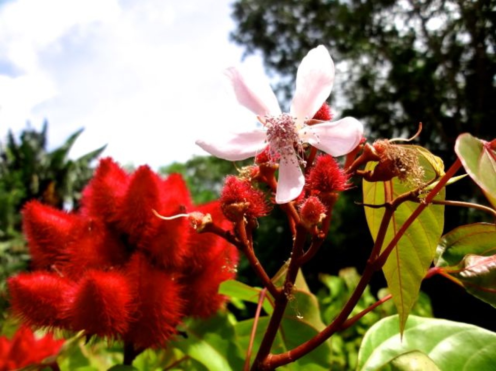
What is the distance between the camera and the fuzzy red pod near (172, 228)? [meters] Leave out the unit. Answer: 0.313
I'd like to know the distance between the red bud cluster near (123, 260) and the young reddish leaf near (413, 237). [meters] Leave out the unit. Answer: 0.128
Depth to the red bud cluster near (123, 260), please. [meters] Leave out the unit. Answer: 0.325
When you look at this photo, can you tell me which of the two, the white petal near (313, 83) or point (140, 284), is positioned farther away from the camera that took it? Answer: point (140, 284)
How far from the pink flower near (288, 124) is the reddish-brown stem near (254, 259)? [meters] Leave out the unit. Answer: 0.045
